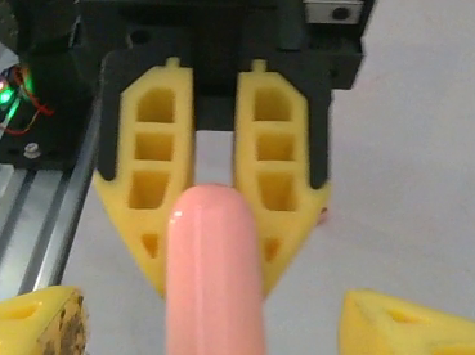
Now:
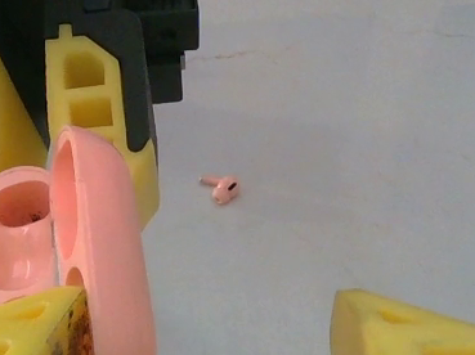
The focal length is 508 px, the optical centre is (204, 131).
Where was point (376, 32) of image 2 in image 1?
[472, 72]
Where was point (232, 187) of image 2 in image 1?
[322, 211]
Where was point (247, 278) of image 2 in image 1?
[333, 305]
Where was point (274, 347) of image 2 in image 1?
out of view
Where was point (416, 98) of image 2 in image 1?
out of view
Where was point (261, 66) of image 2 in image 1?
[353, 93]
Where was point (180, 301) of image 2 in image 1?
[266, 318]
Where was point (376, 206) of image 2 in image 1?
[467, 250]
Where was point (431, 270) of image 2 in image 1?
out of view
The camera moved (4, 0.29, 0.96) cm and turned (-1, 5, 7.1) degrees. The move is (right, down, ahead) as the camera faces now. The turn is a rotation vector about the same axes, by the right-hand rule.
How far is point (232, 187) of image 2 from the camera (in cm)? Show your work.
Match in image 1: (322, 211)
Lens distortion: small
Corrected for the turn = (322, 211) rotated by (1, -5, -7.1) degrees = (284, 189)
Shift in x = 284 − 232 = 52 px
Pixels from centre = 284 − 204 = 80 px
Depth = (focal length × move right − pixels from centre × move ahead) / shift = (508 × 4 − 80 × 0.96) / 52 = (2032 − 76.8) / 52 = 1955.2 / 52 = 37.6 cm
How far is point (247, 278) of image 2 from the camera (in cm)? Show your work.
Match in image 1: (333, 305)
Lens distortion: small
Corrected for the turn = (333, 305) rotated by (1, -5, -7.1) degrees = (306, 278)
Shift in x = 306 − 247 = 59 px
Pixels from centre = 306 − 204 = 102 px
Depth = (focal length × move right − pixels from centre × move ahead) / shift = (508 × 4 − 102 × 0.96) / 59 = (2032 − 97.92) / 59 = 1934.08 / 59 = 32.8 cm
